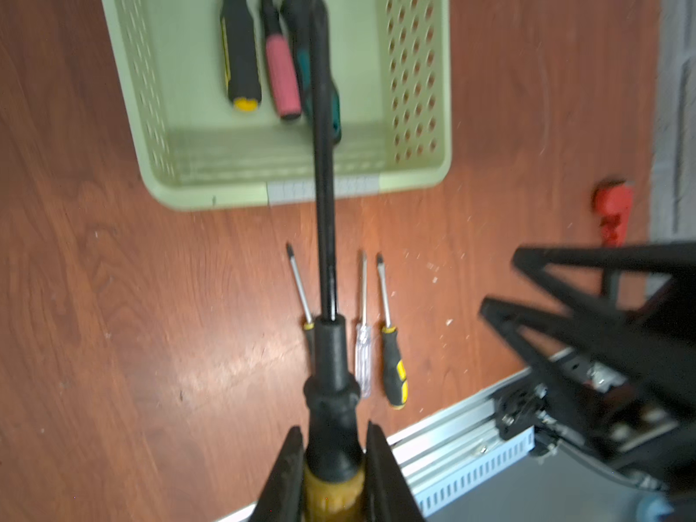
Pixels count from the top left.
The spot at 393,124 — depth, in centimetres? 28.3 cm
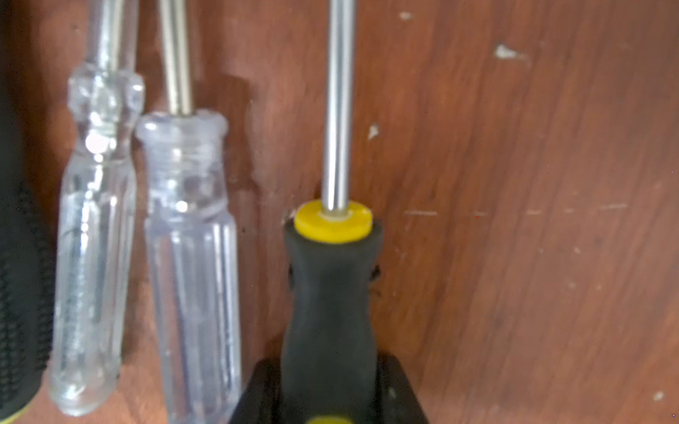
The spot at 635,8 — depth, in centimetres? 6.7 cm
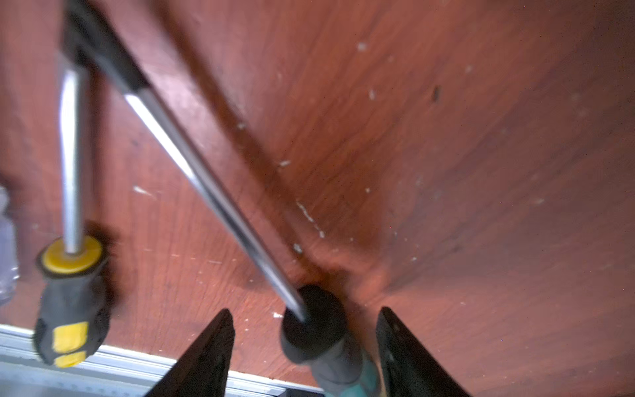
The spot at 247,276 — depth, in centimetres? 9.8 cm
